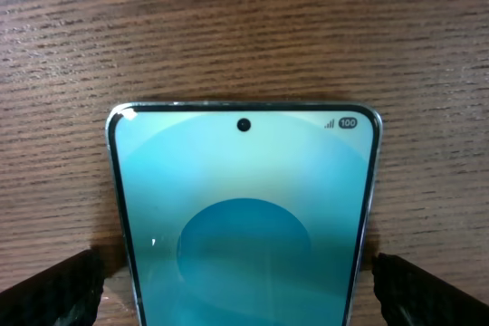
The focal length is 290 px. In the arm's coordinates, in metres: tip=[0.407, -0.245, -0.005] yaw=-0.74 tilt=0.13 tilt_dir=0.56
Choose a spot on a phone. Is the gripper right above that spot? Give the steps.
Phone: pixel (243, 176)
Going straight down, the gripper lands at: (242, 267)
Gap right in the image ≈ 0.000 m
Gap up in the image ≈ 0.033 m
Image right, in the arm's axes = (cos(yaw), sin(yaw)) = (cos(-0.74), sin(-0.74)) = (0.738, -0.674)
Image up, in the arm's axes = (-sin(yaw), cos(yaw)) = (0.674, 0.738)
Move = gap right · image right + gap up · image up = 0.000 · (0.738, -0.674) + 0.033 · (0.674, 0.738) = (0.022, 0.024) m
Goal = tip + move = (0.407, -0.245) + (0.022, 0.024) = (0.429, -0.221) m
Length of the move = √(0.022² + 0.024²) = 0.033 m
Lined up (within 0.02 m)? 0.033 ≥ 0.02, so no
